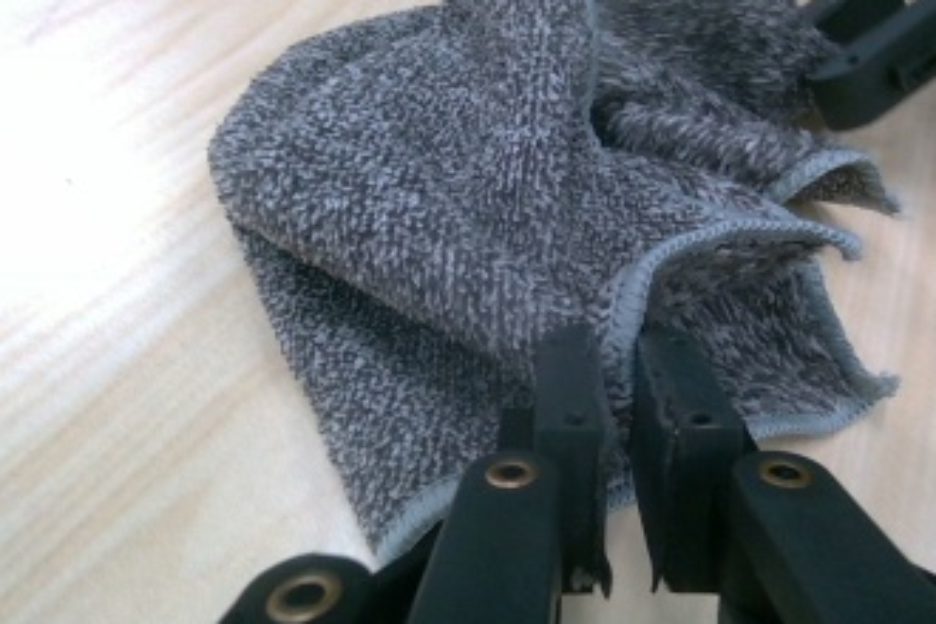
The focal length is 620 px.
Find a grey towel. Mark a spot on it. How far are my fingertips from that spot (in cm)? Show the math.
Where the fingertips would meet: at (606, 378), depth ~ 11.4 cm
Grey towel: at (514, 165), depth ~ 13.9 cm
Forward = object depth - fingertip depth = 13.9 - 11.4 = 2.5 cm
Right of the fingertips ~ -1.8 cm
Down from the fingertips ~ -4.6 cm
Distance = sqrt(forward**2 + right**2 + down**2) = sqrt(2.5**2 + (-1.8)**2 + (-4.6)**2) = 5.5 cm
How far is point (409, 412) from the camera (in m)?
0.109
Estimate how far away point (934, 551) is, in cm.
12.8
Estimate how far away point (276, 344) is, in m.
0.130
